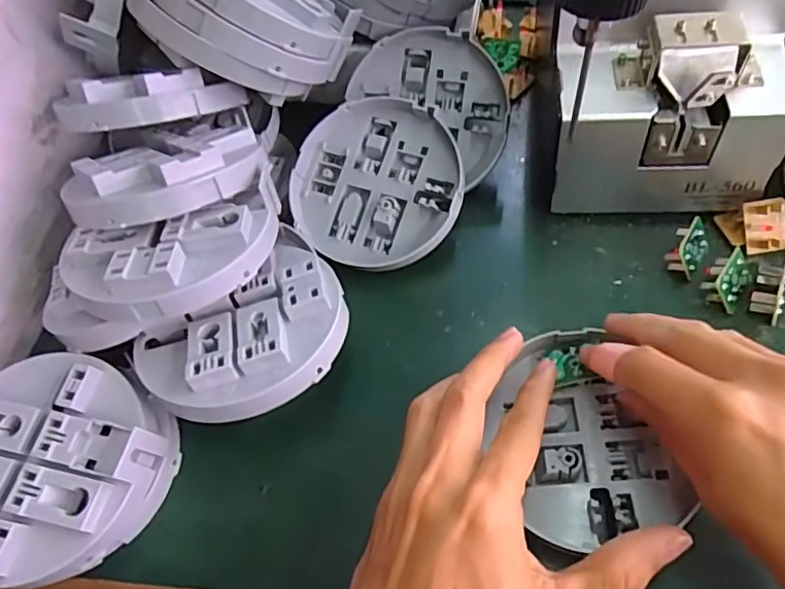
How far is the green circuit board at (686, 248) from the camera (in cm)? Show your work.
Edge pixels: (700, 216), (672, 272)
Physical size ~ 3.6 cm
Size in pixels = sqrt((700 - 672)**2 + (272 - 216)**2) = 63 px
Focal length ~ 590 px
Depth = focal length * physical size / size in pixels = 590 * 3.6 / 63 = 33.7 cm
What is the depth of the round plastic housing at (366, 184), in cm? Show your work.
Edge pixels: (289, 183), (464, 183)
Physical size ~ 10.6 cm
Size in pixels = 464 - 289 = 175 px
Depth = focal length * physical size / size in pixels = 590 * 10.6 / 175 = 35.7 cm
